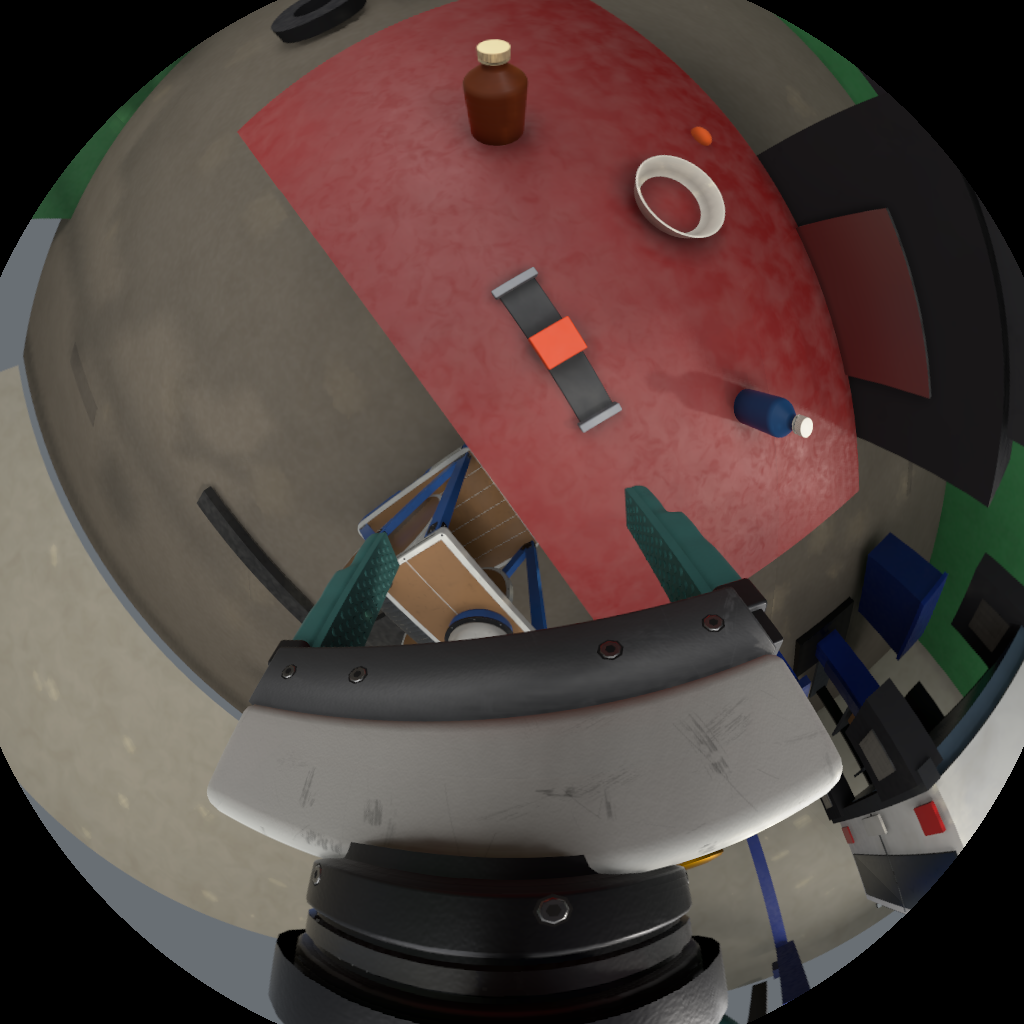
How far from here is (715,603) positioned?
58 millimetres

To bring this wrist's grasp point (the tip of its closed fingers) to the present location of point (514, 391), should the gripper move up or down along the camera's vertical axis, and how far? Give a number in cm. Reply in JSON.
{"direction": "up", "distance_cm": 17.2}

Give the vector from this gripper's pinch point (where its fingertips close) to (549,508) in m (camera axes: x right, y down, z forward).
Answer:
(0.061, -0.013, 0.367)

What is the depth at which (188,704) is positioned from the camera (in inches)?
95.64

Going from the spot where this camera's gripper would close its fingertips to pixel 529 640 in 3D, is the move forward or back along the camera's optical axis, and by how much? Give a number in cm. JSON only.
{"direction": "back", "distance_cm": 9.0}

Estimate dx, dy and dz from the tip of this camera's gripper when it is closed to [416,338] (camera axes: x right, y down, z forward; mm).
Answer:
(-126, -242, 253)

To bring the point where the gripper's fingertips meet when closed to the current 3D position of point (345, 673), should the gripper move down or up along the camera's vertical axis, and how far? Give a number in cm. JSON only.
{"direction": "down", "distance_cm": 2.6}

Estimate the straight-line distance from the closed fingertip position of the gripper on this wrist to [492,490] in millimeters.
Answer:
1263

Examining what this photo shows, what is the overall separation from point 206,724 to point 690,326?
5.647 metres

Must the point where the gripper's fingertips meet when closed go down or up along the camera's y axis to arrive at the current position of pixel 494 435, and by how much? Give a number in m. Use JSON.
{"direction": "up", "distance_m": 0.115}

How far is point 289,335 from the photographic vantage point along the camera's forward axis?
1.205m

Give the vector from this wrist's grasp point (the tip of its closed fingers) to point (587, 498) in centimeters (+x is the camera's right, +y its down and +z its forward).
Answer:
(11.9, -2.9, 36.1)

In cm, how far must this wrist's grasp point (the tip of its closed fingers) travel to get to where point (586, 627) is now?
9.3

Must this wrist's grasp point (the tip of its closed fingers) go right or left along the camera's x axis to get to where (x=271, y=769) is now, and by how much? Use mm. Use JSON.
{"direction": "left", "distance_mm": 40}

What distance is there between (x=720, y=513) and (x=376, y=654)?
614 mm

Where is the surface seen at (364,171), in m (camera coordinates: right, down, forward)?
(-0.214, -0.494, 0.279)

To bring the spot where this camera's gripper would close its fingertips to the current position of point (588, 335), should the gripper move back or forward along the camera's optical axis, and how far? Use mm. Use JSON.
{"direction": "forward", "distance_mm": 255}

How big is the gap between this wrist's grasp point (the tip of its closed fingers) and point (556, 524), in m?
0.387

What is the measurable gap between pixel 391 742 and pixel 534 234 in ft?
1.659

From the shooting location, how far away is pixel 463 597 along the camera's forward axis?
2.613 ft
